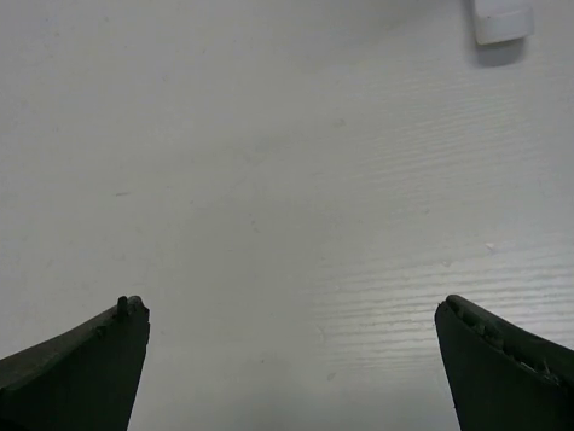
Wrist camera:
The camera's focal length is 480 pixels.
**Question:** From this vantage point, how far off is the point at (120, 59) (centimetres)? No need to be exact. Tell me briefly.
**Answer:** In camera coordinates, the point at (120, 59) has a depth of 35 centimetres.

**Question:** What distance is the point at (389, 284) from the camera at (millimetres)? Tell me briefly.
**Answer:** The range from the camera to the point at (389, 284) is 253 millimetres.

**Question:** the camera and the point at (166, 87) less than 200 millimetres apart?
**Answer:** Nope.

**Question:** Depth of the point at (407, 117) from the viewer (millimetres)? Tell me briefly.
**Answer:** The distance between the lens and the point at (407, 117) is 279 millimetres.

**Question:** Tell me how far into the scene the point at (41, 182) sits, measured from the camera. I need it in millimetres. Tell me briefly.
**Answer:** The range from the camera to the point at (41, 182) is 334 millimetres.

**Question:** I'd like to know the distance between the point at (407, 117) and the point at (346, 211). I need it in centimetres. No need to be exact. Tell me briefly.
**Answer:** From the point at (407, 117) to the point at (346, 211) it is 7 centimetres.

